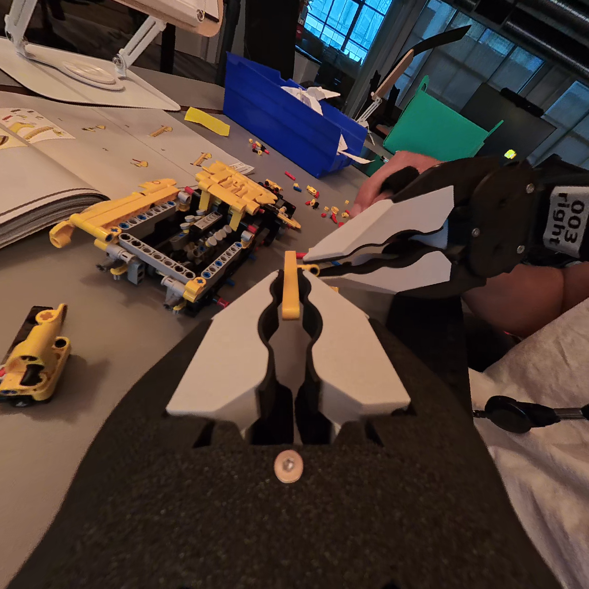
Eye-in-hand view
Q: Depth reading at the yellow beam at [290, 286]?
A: 131 mm.
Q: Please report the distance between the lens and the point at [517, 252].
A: 174 mm.
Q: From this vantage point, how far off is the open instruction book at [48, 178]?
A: 187 mm.
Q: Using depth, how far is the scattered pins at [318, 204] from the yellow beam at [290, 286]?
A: 354 mm.
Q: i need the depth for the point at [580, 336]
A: 260 mm.
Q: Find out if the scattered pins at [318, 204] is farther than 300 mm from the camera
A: Yes.
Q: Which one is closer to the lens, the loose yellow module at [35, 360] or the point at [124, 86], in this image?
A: The loose yellow module at [35, 360].
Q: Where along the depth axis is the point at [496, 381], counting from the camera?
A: 307 mm.
